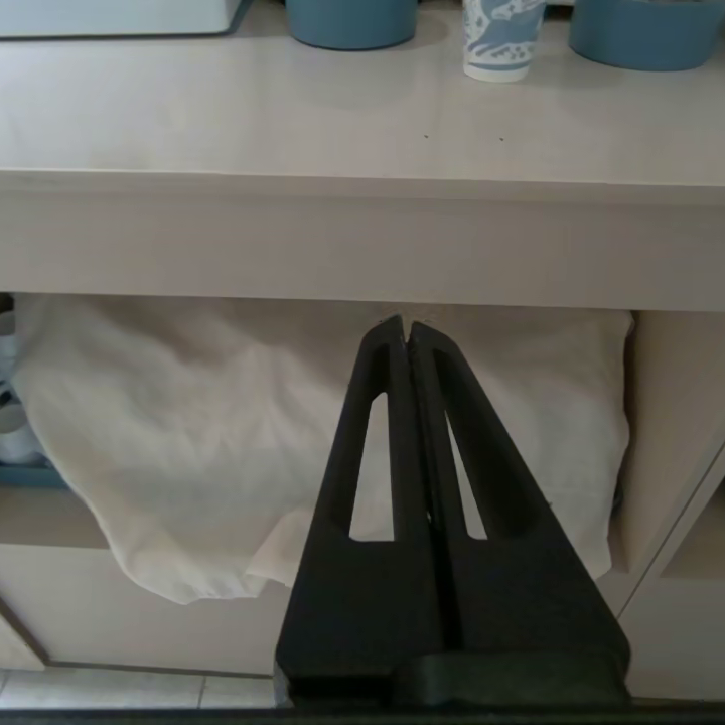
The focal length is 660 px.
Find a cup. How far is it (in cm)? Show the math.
Position in the image: (500, 39)
Endpoints: (464, 41), (537, 41)
Span in the image = 537 - 464 = 73 px
Real span ≈ 5.4 cm
Distance = focal length × real span / span in the image = 660 × 5.4 / 73 = 48.8 cm
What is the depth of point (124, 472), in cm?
76.1
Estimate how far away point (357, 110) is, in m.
0.480
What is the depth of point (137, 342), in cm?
74.5
